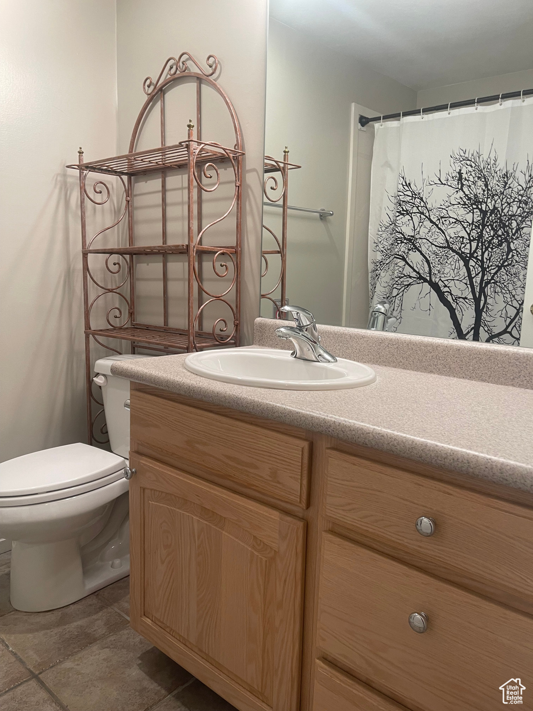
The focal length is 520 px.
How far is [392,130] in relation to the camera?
4.51 feet

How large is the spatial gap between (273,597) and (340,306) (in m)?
0.83

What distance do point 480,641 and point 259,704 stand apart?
1.86ft

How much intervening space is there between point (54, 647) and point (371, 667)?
104cm

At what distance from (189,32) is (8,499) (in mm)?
1678

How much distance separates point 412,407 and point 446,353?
366 millimetres

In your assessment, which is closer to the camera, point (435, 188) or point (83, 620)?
point (435, 188)

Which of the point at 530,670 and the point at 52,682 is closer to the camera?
the point at 530,670

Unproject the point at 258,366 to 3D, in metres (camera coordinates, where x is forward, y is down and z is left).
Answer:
(1.48, 0.03, 0.02)

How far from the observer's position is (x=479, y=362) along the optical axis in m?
1.24

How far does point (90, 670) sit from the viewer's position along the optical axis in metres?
1.42

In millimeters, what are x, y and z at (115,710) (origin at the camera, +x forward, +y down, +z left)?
(1289, 874, 371)

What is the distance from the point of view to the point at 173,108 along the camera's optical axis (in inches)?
77.5

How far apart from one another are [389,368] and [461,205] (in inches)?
17.3

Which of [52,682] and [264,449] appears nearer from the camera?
[264,449]

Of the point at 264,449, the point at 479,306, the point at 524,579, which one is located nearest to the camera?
the point at 524,579

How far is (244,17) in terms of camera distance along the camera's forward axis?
1.71 m

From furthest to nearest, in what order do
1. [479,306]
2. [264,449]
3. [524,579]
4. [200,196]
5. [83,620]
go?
[200,196] → [83,620] → [479,306] → [264,449] → [524,579]

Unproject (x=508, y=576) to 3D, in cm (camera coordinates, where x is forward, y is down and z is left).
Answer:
(72, 30, -33)

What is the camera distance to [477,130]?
1.22 m

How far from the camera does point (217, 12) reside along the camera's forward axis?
1.78 metres

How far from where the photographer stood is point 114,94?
2.19m

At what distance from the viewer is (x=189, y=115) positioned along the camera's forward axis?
191cm
